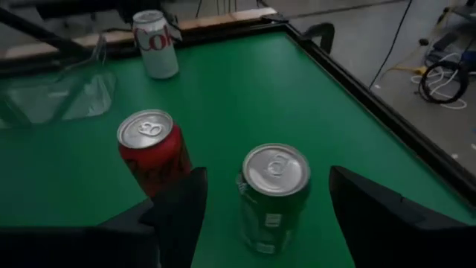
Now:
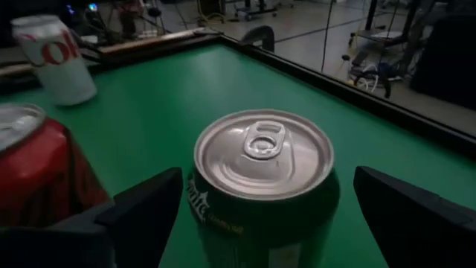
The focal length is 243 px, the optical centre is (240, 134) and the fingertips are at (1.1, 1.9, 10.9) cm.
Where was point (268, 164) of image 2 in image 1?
[275, 177]
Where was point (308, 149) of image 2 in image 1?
[297, 171]
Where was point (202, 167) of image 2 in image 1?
[245, 171]
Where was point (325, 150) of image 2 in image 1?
[305, 175]
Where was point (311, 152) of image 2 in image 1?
[298, 173]
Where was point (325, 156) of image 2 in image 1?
[304, 176]
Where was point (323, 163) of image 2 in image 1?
[303, 179]
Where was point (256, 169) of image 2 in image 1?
[270, 178]
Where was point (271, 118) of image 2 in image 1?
[285, 151]
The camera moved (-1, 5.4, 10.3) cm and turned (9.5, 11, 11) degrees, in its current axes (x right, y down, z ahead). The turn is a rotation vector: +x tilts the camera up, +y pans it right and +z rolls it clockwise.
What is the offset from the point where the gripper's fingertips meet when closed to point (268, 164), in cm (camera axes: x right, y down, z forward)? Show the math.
Match in image 1: (275, 177)
Lens distortion: small
Without the rotation = (275, 177) rotated by (-9.5, -11, -11) degrees = (240, 216)
Disparity in y = 216 - 164 = 52 px
Pixels from centre = 216 - 134 = 82 px
Depth = (focal length × move down - pixels from centre × move ahead) / disparity = (243 × 5.4 - 82 × 10.3) / 52 = (1312.2 - 844.6) / 52 = 467.6 / 52 = 9.0 cm
Right of the camera = (x - centre x) × depth / focal length = (268 - 240) × 9.0 / 243 = 1.0 cm
Down from the camera = (y - centre y) × depth / focal length = (164 - 134) × 9.0 / 243 = 1.1 cm
Offset = (right, down, depth) - fingertips = (1.0, 1.1, 9.0) - (1.1, 1.9, 10.9) = (-0.1, -0.8, -1.9) cm
Between the fingers? maybe
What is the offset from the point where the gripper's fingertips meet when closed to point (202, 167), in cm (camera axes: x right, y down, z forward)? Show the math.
Match in image 1: (245, 171)
Lens distortion: small
Without the rotation = (245, 171) rotated by (-9.5, -11, -11) degrees = (209, 217)
Disparity in y = 217 - 167 = 50 px
Pixels from centre = 217 - 134 = 83 px
Depth = (focal length × move down - pixels from centre × move ahead) / disparity = (243 × 5.4 - 83 × 10.3) / 50 = (1312.2 - 854.9) / 50 = 457.3 / 50 = 9.1 cm
Right of the camera = (x - centre x) × depth / focal length = (202 - 240) × 9.1 / 243 = -1.4 cm
Down from the camera = (y - centre y) × depth / focal length = (167 - 134) × 9.1 / 243 = 1.2 cm
Offset = (right, down, depth) - fingertips = (-1.4, 1.2, 9.1) - (1.1, 1.9, 10.9) = (-2.5, -0.7, -1.8) cm
Between the fingers? maybe
